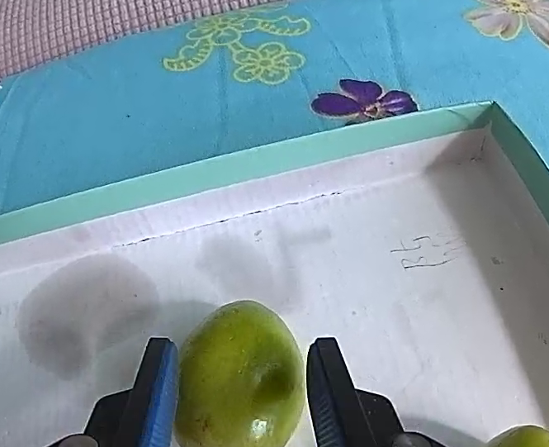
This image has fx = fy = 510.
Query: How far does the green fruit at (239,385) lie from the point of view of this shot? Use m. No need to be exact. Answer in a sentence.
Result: The camera is separated from the green fruit at (239,385) by 0.13 m.
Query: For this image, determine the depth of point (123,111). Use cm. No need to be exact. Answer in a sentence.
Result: In camera coordinates, point (123,111) has a depth of 24 cm.
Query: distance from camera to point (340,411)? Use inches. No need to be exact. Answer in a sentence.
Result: In this image, the depth of point (340,411) is roughly 3 in.
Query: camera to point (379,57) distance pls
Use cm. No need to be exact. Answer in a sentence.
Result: Relative to the camera, point (379,57) sits at a depth of 24 cm.
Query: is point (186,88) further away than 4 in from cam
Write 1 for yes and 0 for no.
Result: 1
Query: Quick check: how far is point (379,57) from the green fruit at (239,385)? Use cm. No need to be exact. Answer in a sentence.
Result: Measured point to point, point (379,57) and the green fruit at (239,385) are 18 cm apart.
